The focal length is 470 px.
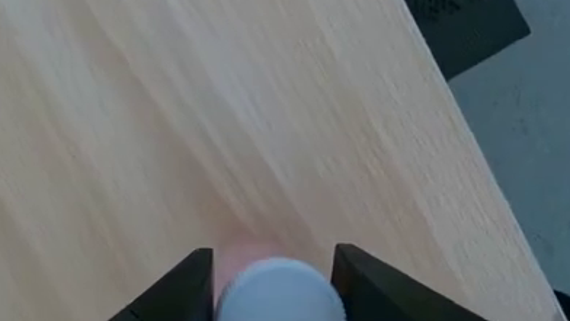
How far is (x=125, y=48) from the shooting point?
0.506ft

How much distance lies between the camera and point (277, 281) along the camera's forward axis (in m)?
0.089

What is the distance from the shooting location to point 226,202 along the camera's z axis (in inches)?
6.20

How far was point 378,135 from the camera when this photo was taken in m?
0.165

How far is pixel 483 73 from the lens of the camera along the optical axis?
1.243 meters

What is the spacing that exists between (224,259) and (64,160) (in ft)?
0.207

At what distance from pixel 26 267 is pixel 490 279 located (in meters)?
0.158

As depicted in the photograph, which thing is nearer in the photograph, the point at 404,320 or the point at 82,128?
the point at 404,320

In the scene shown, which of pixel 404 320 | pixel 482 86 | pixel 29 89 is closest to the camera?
pixel 404 320

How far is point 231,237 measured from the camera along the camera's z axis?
15.7 centimetres

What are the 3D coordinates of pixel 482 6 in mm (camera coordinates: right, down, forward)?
(239, -188, 621)

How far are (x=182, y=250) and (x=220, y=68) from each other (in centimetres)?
6.2

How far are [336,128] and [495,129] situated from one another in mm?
1194

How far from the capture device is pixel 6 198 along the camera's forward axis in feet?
0.485

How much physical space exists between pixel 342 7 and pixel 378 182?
2.35 inches

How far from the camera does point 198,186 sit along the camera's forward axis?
15.6cm

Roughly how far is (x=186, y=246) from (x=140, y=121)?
0.045 metres

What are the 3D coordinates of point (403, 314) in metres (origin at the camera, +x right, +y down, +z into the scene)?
(0.018, 0.023, 0.072)

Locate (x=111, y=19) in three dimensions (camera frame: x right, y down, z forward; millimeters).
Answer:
(-58, -47, 154)

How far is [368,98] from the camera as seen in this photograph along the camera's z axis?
6.47 inches

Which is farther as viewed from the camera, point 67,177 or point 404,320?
point 67,177

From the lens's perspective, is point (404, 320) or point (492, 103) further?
point (492, 103)

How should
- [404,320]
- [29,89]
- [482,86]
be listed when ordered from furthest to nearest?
[482,86] > [29,89] > [404,320]
